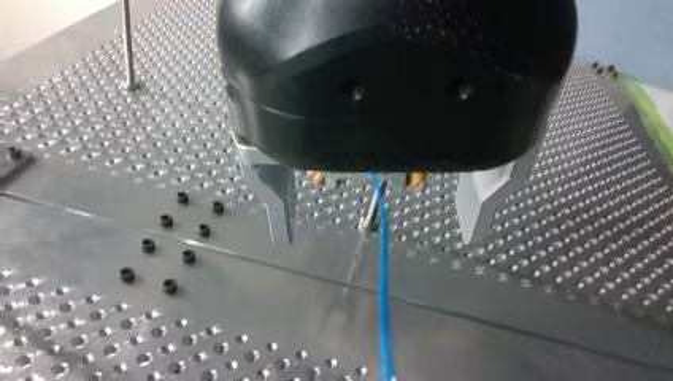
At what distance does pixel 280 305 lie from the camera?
0.34 m

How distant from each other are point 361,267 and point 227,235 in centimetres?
10.9

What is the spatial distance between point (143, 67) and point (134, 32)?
9.9cm

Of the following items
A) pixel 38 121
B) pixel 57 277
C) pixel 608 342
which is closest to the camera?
pixel 57 277

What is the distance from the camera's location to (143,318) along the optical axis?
0.31m

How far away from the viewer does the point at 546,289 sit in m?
0.41

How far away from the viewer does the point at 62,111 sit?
18.35 inches

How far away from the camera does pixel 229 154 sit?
0.47 metres

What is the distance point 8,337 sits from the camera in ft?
0.93

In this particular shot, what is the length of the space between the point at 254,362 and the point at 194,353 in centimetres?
3.8

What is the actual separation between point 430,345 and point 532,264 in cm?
14.8

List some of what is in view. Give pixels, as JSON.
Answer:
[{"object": "blue cable", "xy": [383, 278]}]

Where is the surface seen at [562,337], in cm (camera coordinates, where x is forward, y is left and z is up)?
(37.3, -17.1, -10.5)

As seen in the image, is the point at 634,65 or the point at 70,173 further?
the point at 634,65

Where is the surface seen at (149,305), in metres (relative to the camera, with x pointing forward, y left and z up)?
(0.321, 0.126, -0.069)

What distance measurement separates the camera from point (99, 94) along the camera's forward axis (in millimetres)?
502

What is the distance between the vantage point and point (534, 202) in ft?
1.68

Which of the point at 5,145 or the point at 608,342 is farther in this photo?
the point at 5,145
